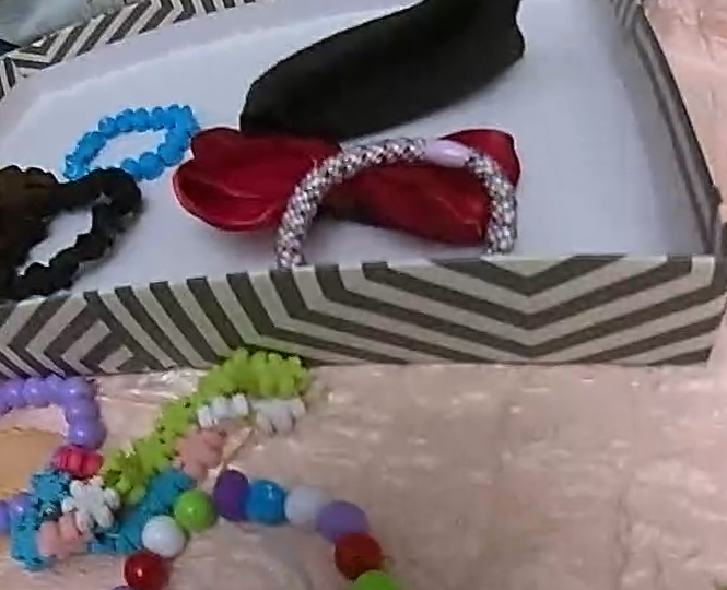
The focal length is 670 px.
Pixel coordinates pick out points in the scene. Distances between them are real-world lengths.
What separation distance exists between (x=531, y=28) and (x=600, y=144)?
3.62 inches

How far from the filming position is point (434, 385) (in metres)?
0.15

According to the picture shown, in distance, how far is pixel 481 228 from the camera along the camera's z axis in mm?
174

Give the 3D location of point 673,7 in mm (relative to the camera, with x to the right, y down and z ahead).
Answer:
(136, -138, 261)

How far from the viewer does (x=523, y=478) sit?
13.3 centimetres

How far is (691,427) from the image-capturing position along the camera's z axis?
0.434 feet

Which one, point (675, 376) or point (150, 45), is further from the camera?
point (150, 45)

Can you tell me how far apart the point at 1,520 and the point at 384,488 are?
10.3 cm

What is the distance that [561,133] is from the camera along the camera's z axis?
214mm

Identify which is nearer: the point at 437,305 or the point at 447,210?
the point at 437,305

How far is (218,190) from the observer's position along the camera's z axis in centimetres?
18.8

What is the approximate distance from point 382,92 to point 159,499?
14.9 centimetres

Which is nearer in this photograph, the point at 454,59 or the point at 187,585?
the point at 187,585

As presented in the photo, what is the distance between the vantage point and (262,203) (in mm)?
182

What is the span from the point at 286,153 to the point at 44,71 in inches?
10.04

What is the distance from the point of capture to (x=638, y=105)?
0.686 ft

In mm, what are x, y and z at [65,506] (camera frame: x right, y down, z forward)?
(-68, 45, 135)

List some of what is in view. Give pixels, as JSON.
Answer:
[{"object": "mixed-colour bead bracelet", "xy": [191, 511]}]
